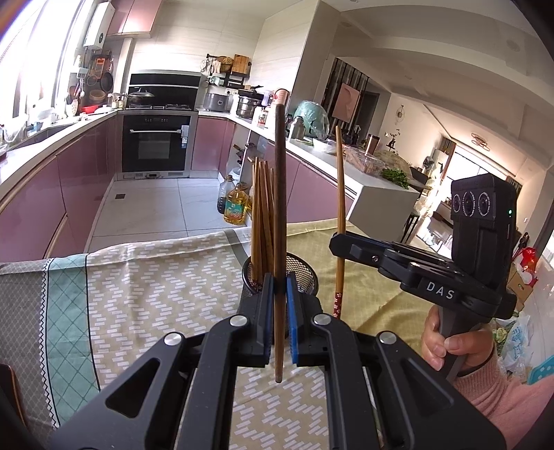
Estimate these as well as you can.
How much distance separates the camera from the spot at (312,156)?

0.98 meters

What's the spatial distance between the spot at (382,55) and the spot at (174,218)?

3.26 meters

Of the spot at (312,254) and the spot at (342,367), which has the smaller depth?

the spot at (342,367)

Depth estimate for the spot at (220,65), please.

2.03 meters

